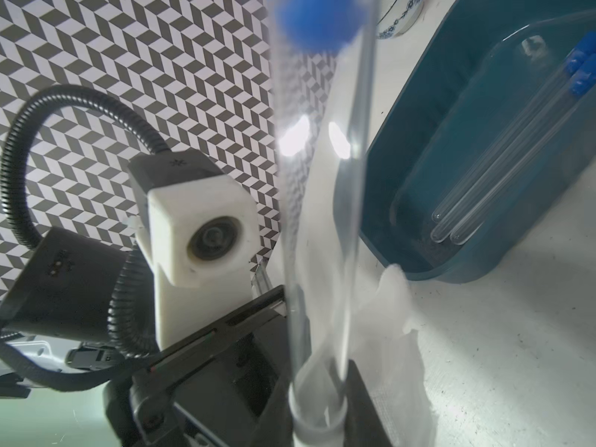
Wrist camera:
Is the spot at (202,147) set back farther from the camera than the spot at (501,291)? True or false?
True.
Guess how far the spot at (491,352) is from the lens.
It's 19.7 cm away.
What's the distance from my viewpoint to the spot at (53,32)?
Roughly 41.8 cm from the viewpoint.
Looking at this photo, what's the depth of the spot at (99,171)?
Approximately 48.2 cm.
distance camera the spot at (19,264)
Approximately 46.9 cm.
What's the z-distance of the spot at (69,194) from the camera?
I'd estimate 47.4 cm.
Distance, the spot at (19,264) to the spot at (491,352)?
73.0 cm
